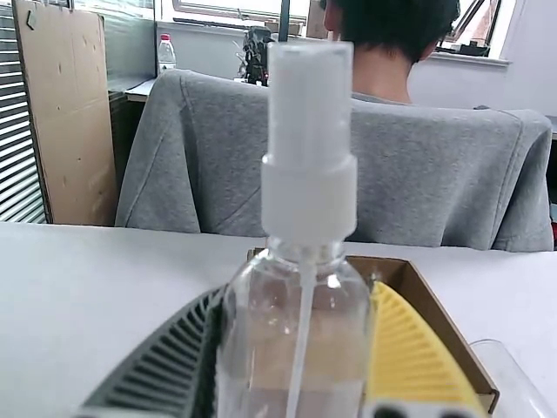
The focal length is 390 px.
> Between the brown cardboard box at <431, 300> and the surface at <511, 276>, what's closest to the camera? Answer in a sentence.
Pretty sure it's the brown cardboard box at <431, 300>.
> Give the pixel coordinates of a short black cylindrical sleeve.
I can't spot any short black cylindrical sleeve.
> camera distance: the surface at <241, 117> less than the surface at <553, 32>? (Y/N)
Y
